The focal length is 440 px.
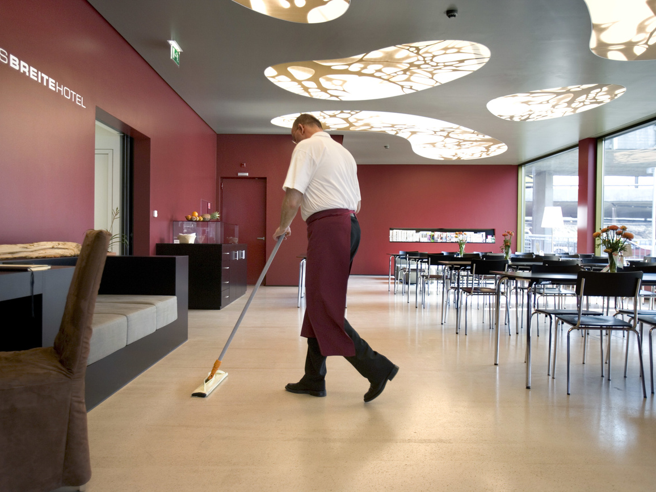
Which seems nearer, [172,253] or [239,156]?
[172,253]

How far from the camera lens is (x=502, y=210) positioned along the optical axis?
12.0 meters

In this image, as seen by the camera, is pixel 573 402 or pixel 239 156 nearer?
pixel 573 402

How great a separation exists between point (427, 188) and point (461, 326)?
25.7ft

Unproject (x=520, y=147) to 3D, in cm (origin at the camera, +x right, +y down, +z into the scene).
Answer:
(429, -220, 971)

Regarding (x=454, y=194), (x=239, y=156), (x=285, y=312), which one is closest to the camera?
(x=285, y=312)

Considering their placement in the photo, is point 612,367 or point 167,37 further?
point 167,37

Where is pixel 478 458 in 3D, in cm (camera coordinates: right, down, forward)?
(59, 84, 173)

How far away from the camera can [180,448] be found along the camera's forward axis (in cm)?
178

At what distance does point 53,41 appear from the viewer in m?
3.39

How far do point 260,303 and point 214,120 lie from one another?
348 cm

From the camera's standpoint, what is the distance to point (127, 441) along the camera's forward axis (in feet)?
6.03

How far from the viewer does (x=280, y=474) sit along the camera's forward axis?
62.6 inches

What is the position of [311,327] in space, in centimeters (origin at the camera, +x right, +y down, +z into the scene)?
(-9, 44, 236)

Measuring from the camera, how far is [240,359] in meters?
3.18

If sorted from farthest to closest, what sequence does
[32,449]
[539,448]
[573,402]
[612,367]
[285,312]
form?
[285,312] → [612,367] → [573,402] → [539,448] → [32,449]

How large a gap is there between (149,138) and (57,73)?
180 cm

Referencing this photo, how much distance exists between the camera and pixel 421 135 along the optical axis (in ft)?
29.7

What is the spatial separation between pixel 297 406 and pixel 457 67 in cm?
459

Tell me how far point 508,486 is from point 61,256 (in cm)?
306

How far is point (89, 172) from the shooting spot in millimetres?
3984

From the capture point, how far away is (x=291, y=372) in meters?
2.89

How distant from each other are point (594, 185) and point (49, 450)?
9648 mm
